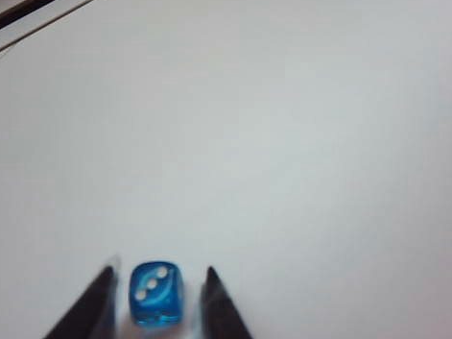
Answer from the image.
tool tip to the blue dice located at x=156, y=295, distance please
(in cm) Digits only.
0.5
